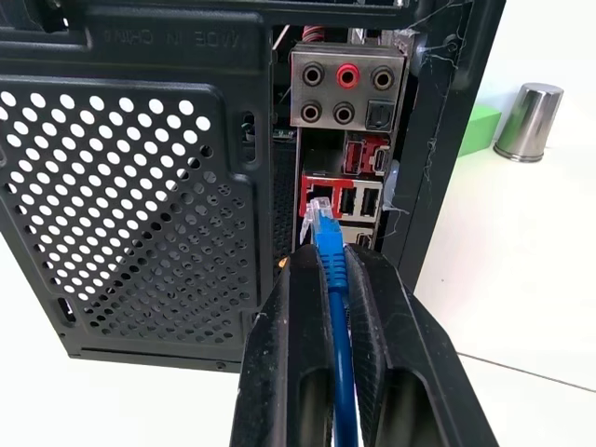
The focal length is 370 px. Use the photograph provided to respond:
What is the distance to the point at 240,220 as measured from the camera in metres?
0.152

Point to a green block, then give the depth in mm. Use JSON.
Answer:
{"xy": [480, 127], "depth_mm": 456}

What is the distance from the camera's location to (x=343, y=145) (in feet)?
0.460

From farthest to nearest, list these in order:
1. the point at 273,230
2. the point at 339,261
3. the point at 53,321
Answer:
the point at 53,321 → the point at 273,230 → the point at 339,261

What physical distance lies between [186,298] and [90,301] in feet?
0.167

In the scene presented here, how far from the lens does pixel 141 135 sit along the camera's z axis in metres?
0.131

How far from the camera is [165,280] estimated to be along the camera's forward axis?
0.578ft

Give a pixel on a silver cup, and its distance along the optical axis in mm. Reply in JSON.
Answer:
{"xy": [529, 121], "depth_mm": 436}

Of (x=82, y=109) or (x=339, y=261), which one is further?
(x=82, y=109)

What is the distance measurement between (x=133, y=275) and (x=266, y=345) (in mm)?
132

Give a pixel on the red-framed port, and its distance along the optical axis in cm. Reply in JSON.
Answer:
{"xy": [313, 190], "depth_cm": 14.3}

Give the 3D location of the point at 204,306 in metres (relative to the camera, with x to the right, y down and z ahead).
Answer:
(-0.045, 0.042, 0.186)

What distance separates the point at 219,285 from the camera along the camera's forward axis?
0.175 m

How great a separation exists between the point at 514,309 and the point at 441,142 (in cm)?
20.3

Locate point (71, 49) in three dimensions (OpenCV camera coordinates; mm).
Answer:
(-70, -55, 115)

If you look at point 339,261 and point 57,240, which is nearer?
point 339,261

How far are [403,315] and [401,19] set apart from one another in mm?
86

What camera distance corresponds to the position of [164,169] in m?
0.139

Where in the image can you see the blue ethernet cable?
(333,256)

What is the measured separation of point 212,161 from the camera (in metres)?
0.135

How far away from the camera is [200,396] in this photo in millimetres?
208
